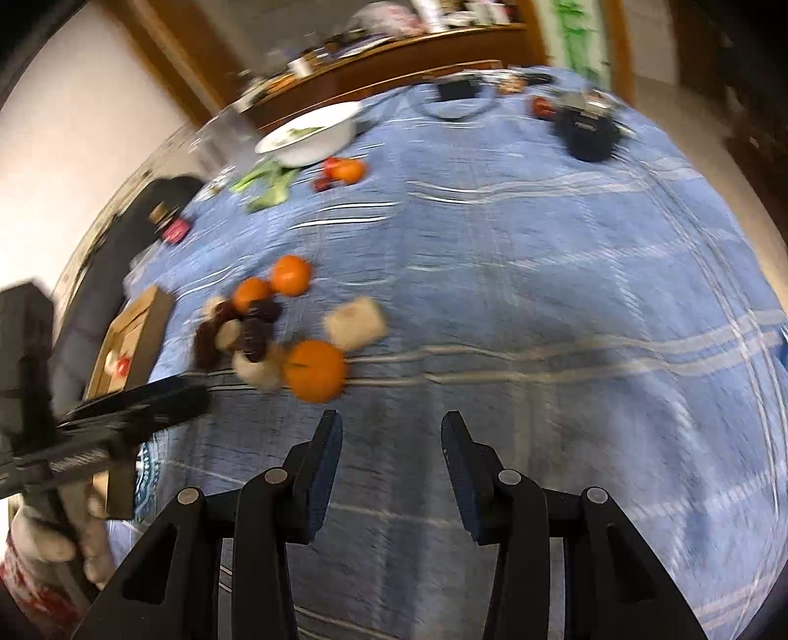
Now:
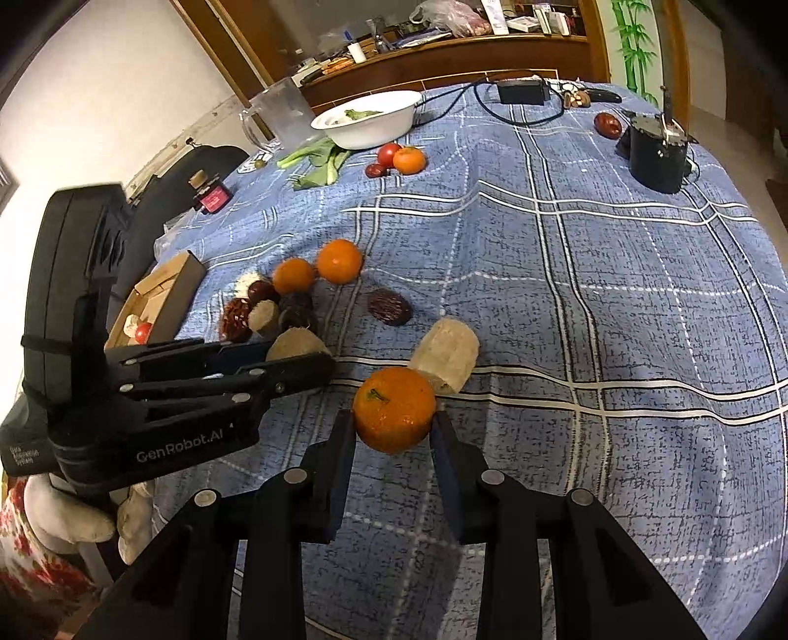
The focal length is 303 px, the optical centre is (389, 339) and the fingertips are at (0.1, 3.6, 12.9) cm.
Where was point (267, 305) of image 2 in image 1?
[231, 325]
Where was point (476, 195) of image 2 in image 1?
[407, 195]
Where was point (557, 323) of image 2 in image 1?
[493, 301]
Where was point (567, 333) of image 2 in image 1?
[503, 309]
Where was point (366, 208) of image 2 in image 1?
[312, 222]
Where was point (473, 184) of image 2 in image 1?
[404, 186]
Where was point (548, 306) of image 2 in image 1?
[483, 287]
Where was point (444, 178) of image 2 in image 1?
[381, 184]
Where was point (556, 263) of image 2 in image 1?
[489, 246]
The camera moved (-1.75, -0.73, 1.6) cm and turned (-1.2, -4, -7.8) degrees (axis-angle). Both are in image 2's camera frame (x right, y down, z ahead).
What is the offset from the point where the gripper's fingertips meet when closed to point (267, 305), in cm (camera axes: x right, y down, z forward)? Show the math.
Same point in image 1: (231, 325)
Lens distortion: too large to triangulate
Depth by eye ≈ 21.7 cm
Right of the camera ≈ -9.3 cm
Down from the camera ≈ -2.5 cm
From the fingertips = (right, down, depth) - fingertips = (-9.3, -2.5, 21.7) - (0.1, 3.6, 12.9) = (-9.4, -6.1, 8.8) cm
Between the fingers? no
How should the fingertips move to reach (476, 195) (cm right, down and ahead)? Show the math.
Same point in image 1: (407, 195)
Lens distortion: too large to triangulate
Depth by eye ≈ 19.8 cm
Right of the camera ≈ 6.4 cm
Down from the camera ≈ -10.6 cm
From the fingertips = (right, down, depth) - fingertips = (6.4, -10.6, 19.8) - (0.1, 3.6, 12.9) = (6.3, -14.2, 6.9) cm
Between the fingers? no
